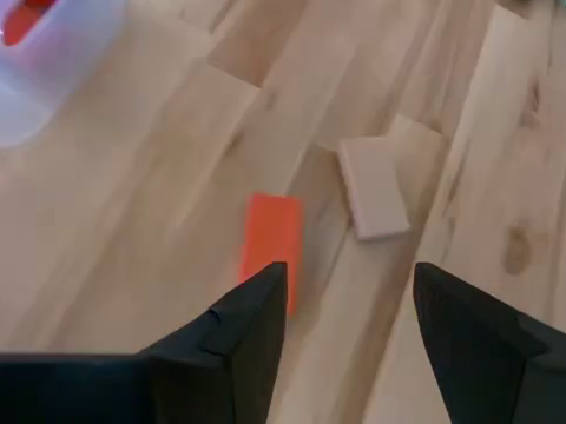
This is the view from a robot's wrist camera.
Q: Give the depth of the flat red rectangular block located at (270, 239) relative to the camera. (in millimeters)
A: approx. 200mm
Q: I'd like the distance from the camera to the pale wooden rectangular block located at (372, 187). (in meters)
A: approx. 0.225m
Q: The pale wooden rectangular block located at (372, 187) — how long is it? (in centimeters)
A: approx. 6.4cm
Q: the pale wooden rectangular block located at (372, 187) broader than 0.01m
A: yes
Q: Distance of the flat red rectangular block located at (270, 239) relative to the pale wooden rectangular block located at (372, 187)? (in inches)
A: approx. 2.7in
